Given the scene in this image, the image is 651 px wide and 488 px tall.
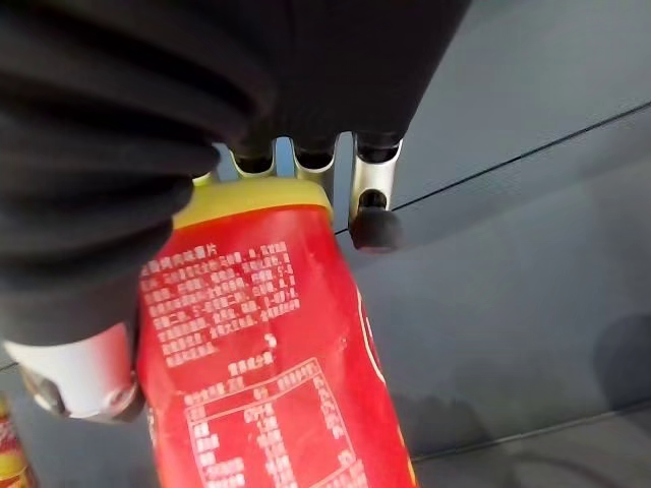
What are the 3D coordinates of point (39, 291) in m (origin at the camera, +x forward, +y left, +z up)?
(0.052, 0.044, -0.005)

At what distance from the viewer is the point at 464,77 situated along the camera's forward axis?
273 millimetres

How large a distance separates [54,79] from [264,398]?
7.6cm

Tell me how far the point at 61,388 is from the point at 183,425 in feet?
0.092

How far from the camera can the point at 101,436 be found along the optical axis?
391mm

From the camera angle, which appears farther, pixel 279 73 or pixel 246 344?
pixel 246 344

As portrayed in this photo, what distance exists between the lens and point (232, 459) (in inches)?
3.13

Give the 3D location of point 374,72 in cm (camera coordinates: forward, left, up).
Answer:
(6.7, -1.3, 3.9)

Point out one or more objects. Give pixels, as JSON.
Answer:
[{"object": "red can", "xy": [264, 376]}]

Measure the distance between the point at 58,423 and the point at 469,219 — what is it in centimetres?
53.3

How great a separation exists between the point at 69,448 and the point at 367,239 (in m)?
0.497

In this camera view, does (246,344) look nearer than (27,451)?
Yes

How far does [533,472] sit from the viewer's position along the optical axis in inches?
8.74

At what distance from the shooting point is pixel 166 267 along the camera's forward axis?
0.083 meters

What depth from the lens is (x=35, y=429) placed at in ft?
1.375

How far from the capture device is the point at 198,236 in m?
0.086

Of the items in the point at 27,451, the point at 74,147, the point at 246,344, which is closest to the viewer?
the point at 74,147

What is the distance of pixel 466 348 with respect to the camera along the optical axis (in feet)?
0.923
